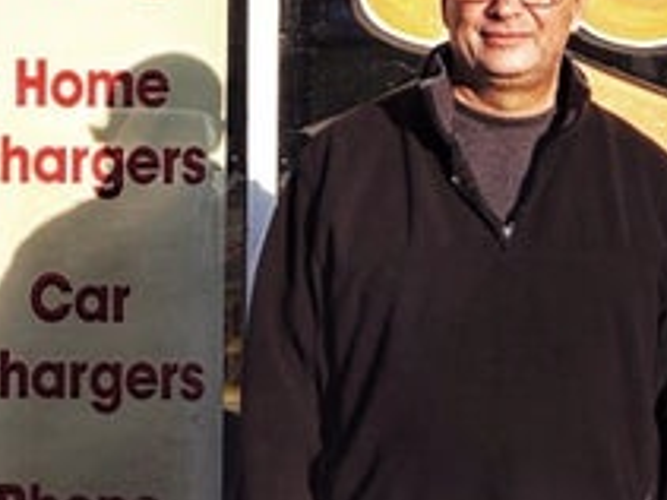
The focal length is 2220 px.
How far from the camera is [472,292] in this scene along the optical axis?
3.51 m

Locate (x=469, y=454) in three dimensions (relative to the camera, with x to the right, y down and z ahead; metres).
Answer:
(0.21, 0.32, 3.48)

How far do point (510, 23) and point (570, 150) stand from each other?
236 mm

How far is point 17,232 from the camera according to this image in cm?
502

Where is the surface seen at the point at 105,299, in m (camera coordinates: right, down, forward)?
(-0.52, 0.11, 5.04)

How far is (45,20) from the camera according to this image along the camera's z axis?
503 centimetres

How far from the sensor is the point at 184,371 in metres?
5.06

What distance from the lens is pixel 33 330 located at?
5.04 m

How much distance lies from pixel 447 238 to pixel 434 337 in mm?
159

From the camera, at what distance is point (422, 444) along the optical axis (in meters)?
3.50

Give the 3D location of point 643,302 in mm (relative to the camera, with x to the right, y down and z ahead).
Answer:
(497, 84, 3586)

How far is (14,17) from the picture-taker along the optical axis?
5027 mm

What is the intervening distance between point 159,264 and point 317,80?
55 cm

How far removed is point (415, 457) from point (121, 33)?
1.84 meters

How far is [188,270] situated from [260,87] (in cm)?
45

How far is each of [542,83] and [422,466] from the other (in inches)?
25.8

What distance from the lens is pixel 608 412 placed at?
353 centimetres

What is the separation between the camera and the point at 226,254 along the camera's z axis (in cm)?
505
